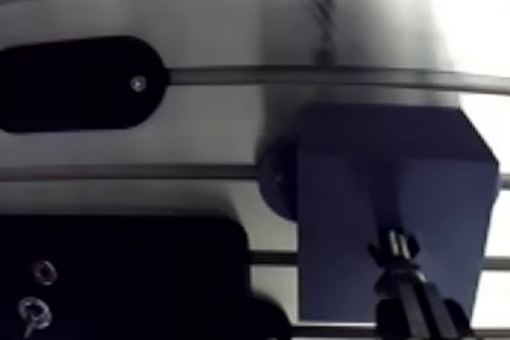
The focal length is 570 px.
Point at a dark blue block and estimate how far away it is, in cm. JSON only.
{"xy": [396, 164], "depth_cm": 19.9}
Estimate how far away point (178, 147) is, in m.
0.27
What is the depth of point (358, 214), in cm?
20.9
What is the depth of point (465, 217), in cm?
20.7
